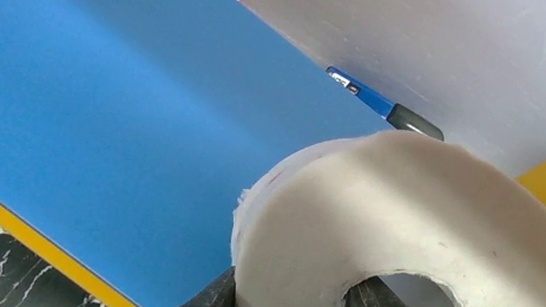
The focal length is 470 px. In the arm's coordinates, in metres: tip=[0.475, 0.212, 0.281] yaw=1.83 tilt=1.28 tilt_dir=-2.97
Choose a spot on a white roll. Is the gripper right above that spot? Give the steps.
White roll: pixel (350, 211)
Where the gripper would land: (296, 275)
Offset right in the image ≈ 0.004 m
Offset up in the image ≈ 0.007 m
Image right, in the arm's axes = (cos(yaw), sin(yaw)) = (cos(1.83), sin(1.83)) = (-0.256, 0.967)
Image up, in the arm's axes = (-sin(yaw), cos(yaw)) = (-0.967, -0.256)
Move = offset right × image right + offset up × image up = 0.004 × (-0.256, 0.967) + 0.007 × (-0.967, -0.256) = (-0.008, 0.002) m
Target = tip + move = (0.475, 0.212) + (-0.008, 0.002) = (0.467, 0.214) m
Distance to move = √((-0.008)² + 0.002²) = 0.008 m
Lined up (within 0.02 m)? 0.008 < 0.02, so yes
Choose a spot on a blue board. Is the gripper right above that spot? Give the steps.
Blue board: pixel (117, 97)
Where the gripper would land: (296, 275)
Offset right in the image ≈ -0.080 m
Offset up in the image ≈ 0.130 m
Image right, in the arm's axes = (cos(yaw), sin(yaw)) = (cos(1.83), sin(1.83)) = (-0.256, 0.967)
Image up, in the arm's axes = (-sin(yaw), cos(yaw)) = (-0.967, -0.256)
Move = offset right × image right + offset up × image up = -0.080 × (-0.256, 0.967) + 0.130 × (-0.967, -0.256) = (-0.105, -0.111) m
Target = tip + move = (0.475, 0.212) + (-0.105, -0.111) = (0.370, 0.101) m
Distance to move = √((-0.105)² + (-0.111)²) = 0.153 m
Lined up (within 0.02 m)? 0.153 ≥ 0.02, so no
